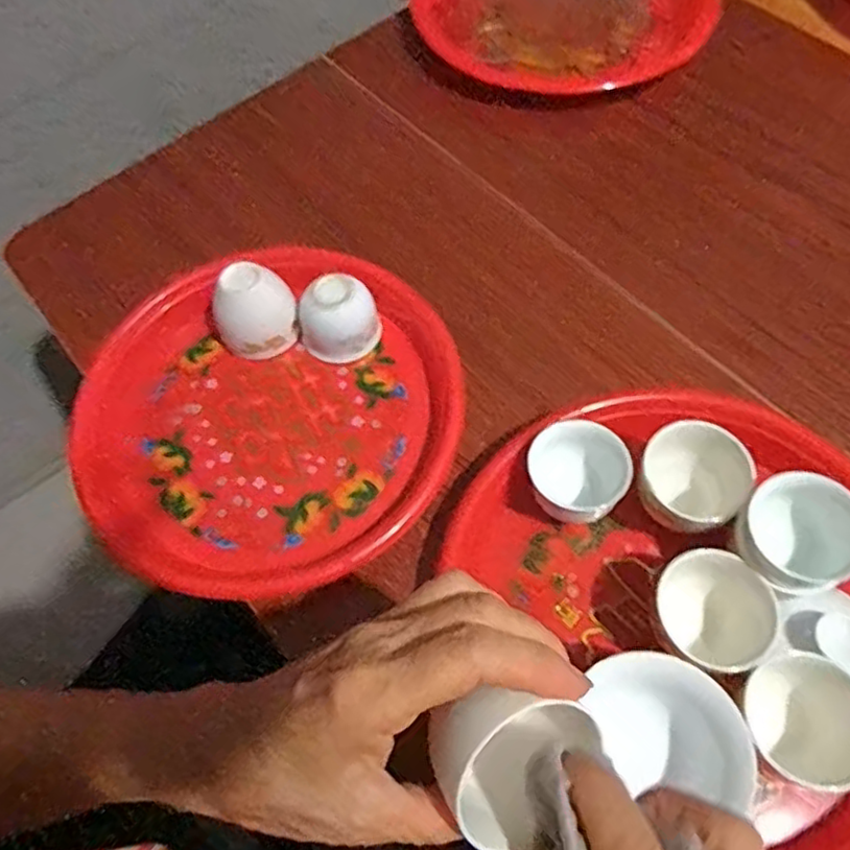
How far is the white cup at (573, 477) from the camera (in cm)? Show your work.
Edges: (526, 469), (633, 469)
Actual span ~ 6.1 cm
Apparent span = 633 - 526 = 107 px
Focal length ~ 690 px
Depth = focal length * actual span / apparent span = 690 * 6.1 / 107 = 39.3 cm
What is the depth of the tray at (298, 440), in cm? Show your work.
Edges: (71, 425), (465, 425)
Actual span ~ 25.1 cm
Apparent span = 465 - 71 = 394 px
Depth = focal length * actual span / apparent span = 690 * 25.1 / 394 = 44.0 cm
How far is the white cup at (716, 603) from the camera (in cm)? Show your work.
Edges: (716, 548), (716, 673)
Actual span ~ 6.3 cm
Apparent span = 673 - 548 = 125 px
Depth = focal length * actual span / apparent span = 690 * 6.3 / 125 = 34.8 cm
